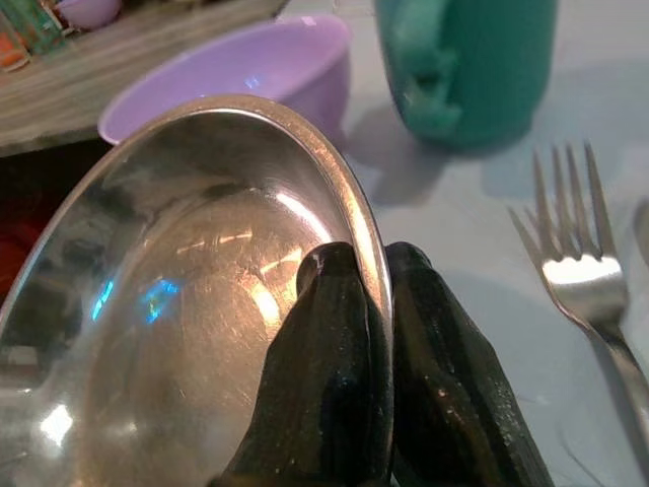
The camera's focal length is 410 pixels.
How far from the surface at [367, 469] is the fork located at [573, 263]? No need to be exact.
approximately 11 cm
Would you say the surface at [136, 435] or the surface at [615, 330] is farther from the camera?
the surface at [136, 435]
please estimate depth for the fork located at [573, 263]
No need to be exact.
approximately 13 cm
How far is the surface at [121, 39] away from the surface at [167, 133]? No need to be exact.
approximately 66 cm
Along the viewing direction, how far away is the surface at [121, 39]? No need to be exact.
approximately 66 cm
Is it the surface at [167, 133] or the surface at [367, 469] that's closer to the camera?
the surface at [367, 469]
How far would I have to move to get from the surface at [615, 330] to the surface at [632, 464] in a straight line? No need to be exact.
approximately 3 cm
